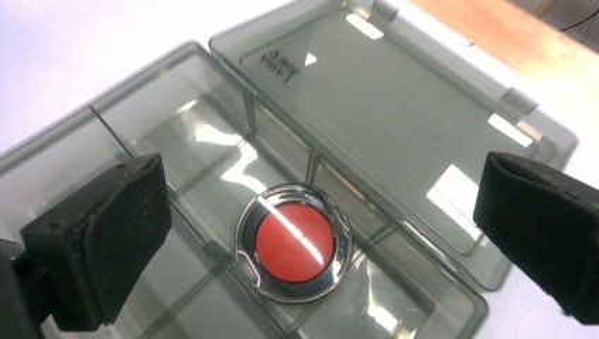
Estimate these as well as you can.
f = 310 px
Set the gripper width for the red button: how wide is it? I need it in m. 0.041m
How far away does the red button sit from the point where this was shot? I need it in m. 0.162m
